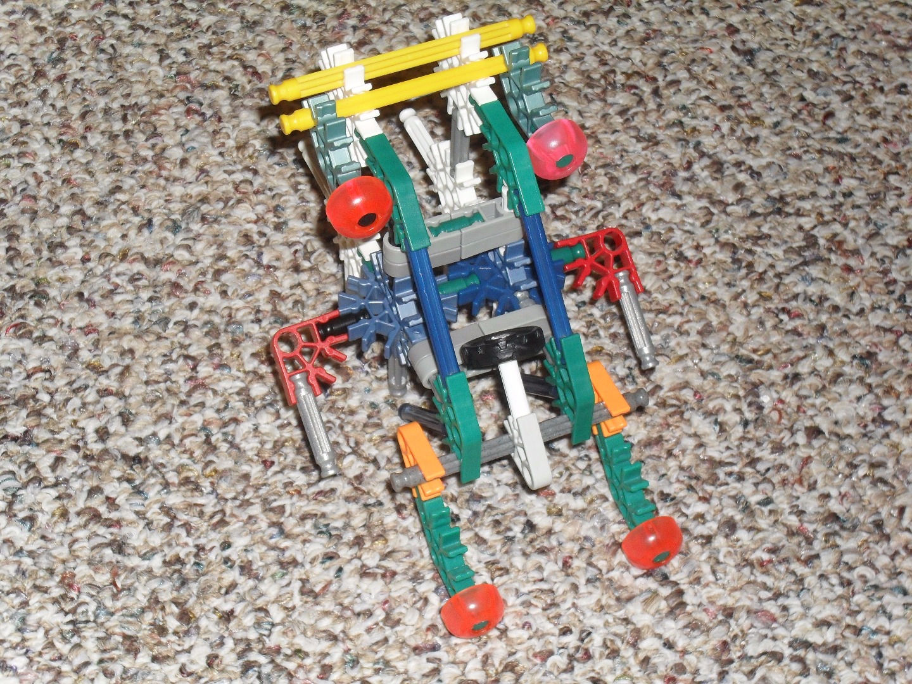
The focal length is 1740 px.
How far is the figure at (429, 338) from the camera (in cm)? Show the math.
Edges: (273, 85), (484, 634)
Real size ≈ 18.4 cm
Apparent size = √((484 − 273)² + (634 − 85)²) = 588 px
Distance = focal length × real size / apparent size = 1740 × 18.4 / 588 = 54.4 cm
